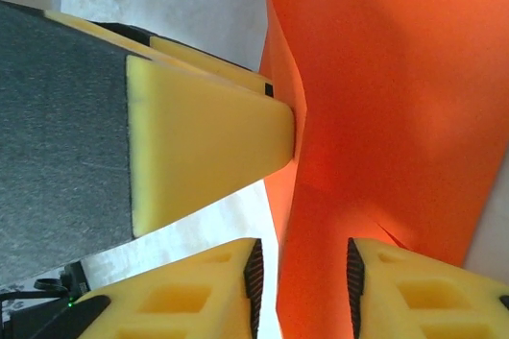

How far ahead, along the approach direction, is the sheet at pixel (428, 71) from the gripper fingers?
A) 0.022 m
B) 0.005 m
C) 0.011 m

A

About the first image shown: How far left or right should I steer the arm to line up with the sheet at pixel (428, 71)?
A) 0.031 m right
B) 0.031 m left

A

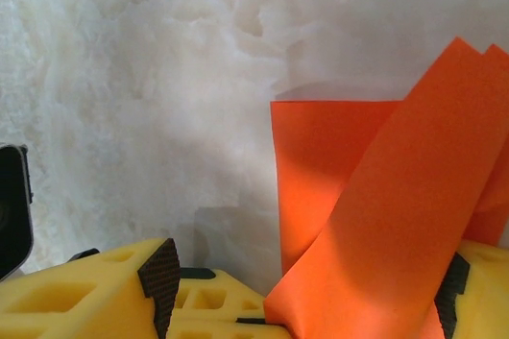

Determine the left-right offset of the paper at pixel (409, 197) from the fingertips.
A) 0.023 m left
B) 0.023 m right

B

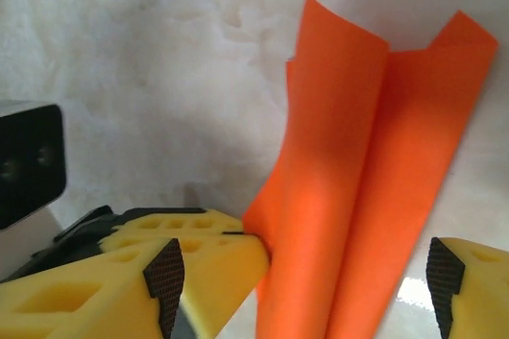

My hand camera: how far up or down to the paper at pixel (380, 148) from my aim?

0.007 m up

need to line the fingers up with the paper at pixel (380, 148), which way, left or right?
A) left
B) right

B

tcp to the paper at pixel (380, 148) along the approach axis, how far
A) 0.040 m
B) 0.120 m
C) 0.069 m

A

